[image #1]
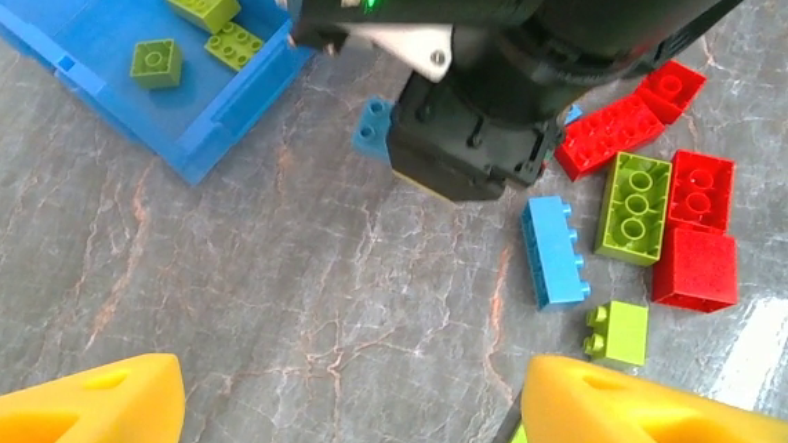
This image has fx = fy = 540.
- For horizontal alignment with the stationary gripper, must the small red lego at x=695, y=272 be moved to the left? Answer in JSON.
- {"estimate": true}
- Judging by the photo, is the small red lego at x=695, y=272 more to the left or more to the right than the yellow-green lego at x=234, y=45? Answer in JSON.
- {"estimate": "right"}
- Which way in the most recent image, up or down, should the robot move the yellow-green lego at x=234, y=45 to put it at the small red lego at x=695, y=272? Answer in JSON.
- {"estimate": "down"}
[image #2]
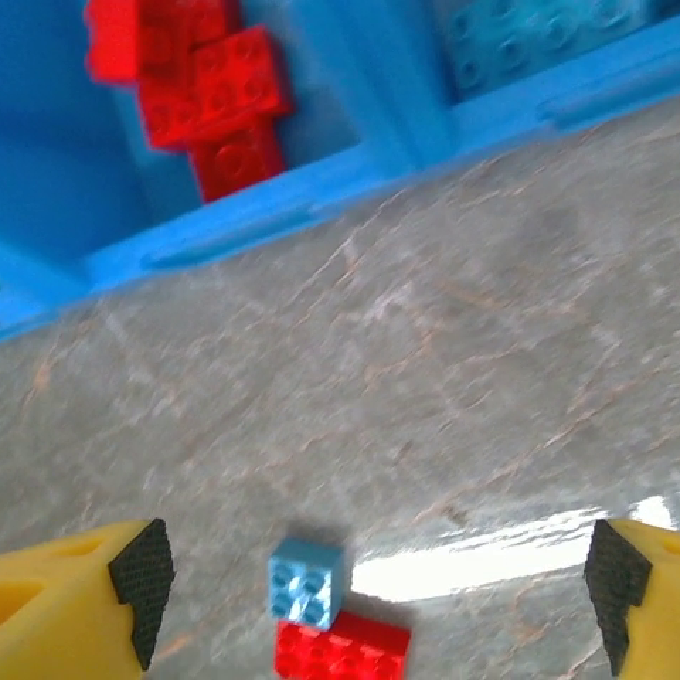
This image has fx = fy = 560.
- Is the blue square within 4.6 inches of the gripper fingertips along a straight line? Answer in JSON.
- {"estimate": false}
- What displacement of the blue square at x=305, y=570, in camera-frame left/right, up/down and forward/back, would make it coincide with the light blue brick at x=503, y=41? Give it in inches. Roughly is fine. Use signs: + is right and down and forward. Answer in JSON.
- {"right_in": 3, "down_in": -8, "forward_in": -3}
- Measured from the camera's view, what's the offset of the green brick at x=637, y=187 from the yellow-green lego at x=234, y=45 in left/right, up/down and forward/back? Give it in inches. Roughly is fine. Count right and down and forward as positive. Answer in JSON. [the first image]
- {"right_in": 11, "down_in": 4, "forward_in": -3}
